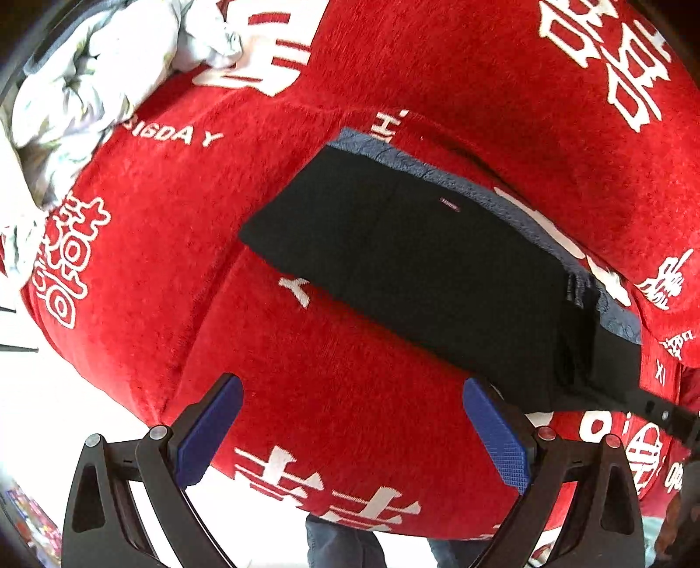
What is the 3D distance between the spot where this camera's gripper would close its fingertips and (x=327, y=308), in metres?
0.11

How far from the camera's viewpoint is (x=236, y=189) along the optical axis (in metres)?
0.26

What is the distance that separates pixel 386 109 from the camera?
29.5cm

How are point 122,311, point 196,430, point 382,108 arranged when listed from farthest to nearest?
point 382,108, point 122,311, point 196,430

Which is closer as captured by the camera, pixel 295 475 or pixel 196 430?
pixel 196 430

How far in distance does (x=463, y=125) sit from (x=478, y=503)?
469 millimetres

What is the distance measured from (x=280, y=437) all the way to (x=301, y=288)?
0.456 ft

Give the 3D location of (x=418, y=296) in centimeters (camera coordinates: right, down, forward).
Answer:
(6.0, 0.1, 23.9)

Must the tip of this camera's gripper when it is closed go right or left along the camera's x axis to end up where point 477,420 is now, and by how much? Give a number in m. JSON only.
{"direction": "right", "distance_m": 0.053}

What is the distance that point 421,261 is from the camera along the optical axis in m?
0.25

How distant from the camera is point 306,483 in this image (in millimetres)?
214

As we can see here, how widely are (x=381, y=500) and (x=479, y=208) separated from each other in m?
0.32

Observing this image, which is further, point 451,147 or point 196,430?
point 451,147

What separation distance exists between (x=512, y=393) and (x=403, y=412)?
12.3cm

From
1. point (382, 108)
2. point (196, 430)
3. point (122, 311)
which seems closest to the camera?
point (196, 430)

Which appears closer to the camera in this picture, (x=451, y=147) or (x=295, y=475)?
(x=295, y=475)

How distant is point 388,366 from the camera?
23.4cm

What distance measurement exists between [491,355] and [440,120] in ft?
0.96

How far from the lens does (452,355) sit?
0.23m

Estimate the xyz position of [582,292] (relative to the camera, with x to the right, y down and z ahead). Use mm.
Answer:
(292, -4, 248)

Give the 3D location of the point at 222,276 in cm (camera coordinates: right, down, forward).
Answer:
(-12.7, -1.9, 24.6)

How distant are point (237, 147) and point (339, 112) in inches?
5.62

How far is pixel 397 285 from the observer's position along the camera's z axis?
0.781 feet

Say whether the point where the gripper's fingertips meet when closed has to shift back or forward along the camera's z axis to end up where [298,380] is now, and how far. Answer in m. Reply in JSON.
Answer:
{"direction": "forward", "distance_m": 0.095}

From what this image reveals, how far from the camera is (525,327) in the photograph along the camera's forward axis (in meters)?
0.25

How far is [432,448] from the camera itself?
0.23 m

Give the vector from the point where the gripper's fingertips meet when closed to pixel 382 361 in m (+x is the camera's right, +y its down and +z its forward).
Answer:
(0.028, 0.023, 0.104)
